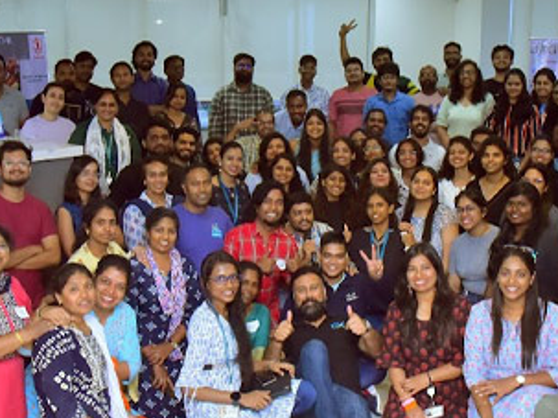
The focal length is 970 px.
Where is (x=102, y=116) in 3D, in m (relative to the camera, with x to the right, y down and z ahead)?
(-1.19, -0.62, 6.49)

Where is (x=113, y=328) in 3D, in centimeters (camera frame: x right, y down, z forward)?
(-74, 53, 435)

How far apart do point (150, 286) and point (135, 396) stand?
53 cm

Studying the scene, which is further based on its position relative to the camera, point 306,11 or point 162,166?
point 306,11

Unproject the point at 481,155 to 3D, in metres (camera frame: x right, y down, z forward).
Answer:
(1.19, -0.31, 5.66)

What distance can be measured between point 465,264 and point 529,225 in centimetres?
40

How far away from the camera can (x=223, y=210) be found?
562cm

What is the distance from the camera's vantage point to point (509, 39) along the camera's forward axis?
1279 cm

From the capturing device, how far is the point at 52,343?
3782mm

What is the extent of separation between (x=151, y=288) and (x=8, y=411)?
0.98 meters

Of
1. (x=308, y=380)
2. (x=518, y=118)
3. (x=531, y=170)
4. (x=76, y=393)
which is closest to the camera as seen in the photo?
(x=76, y=393)

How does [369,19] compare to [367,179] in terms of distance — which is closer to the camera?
[367,179]

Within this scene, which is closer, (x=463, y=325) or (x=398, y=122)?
(x=463, y=325)

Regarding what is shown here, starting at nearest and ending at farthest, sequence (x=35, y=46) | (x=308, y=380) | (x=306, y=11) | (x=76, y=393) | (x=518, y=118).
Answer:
(x=76, y=393) < (x=308, y=380) < (x=518, y=118) < (x=35, y=46) < (x=306, y=11)

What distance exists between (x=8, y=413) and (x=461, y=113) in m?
4.52

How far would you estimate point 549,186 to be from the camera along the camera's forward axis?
5.49m

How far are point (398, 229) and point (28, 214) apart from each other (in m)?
2.03

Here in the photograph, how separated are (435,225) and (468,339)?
4.15ft

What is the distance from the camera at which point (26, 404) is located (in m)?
4.12

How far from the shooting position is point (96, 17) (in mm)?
13363

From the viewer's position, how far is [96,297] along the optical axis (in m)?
4.22

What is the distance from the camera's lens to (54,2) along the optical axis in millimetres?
13057

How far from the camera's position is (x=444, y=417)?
173 inches
